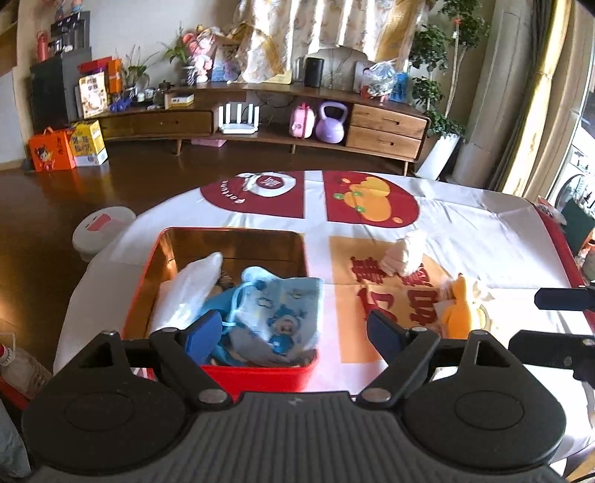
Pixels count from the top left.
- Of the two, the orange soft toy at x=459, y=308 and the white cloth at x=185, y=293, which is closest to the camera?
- the white cloth
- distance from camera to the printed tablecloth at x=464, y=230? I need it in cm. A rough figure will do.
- around 53 cm
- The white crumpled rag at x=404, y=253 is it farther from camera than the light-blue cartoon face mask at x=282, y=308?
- yes
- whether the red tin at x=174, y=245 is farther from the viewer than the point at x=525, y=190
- no
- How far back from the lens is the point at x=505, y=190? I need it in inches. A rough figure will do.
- around 59 in
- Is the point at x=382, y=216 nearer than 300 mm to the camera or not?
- no
